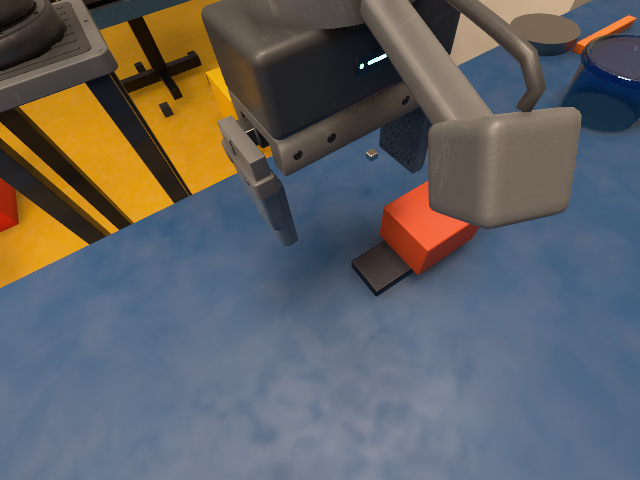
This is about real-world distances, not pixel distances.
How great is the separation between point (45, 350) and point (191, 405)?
0.507 ft

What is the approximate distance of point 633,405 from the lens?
22.6 centimetres

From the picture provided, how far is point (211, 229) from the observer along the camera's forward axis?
34.3 centimetres

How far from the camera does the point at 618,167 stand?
34.7 cm

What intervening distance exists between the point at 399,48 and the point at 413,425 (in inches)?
9.61

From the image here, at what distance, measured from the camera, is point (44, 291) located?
31.6 centimetres

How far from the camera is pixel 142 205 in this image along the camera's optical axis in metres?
1.43

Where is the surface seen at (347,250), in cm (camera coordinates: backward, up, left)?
(-31.5, -1.1, -2.8)

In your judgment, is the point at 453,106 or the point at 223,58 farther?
the point at 223,58

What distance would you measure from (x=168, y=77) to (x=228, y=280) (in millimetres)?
1950

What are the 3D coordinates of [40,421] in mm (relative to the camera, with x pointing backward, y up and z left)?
(-250, -147, 227)

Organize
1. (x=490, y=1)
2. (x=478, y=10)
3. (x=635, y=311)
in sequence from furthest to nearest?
(x=490, y=1), (x=635, y=311), (x=478, y=10)

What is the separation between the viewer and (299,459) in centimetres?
22.4

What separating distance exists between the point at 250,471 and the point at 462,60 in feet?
5.39

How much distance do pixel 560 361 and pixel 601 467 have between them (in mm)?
68

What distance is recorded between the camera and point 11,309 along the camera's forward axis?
0.31 m

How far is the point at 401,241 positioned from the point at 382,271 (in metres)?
0.03

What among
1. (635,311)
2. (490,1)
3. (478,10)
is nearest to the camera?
(478,10)

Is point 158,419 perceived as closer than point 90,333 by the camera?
Yes

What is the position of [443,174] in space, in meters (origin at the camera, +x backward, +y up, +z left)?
(-0.077, 0.016, -0.031)

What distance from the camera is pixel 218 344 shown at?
273mm

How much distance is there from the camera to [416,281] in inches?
11.47

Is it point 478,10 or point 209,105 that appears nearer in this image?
point 478,10
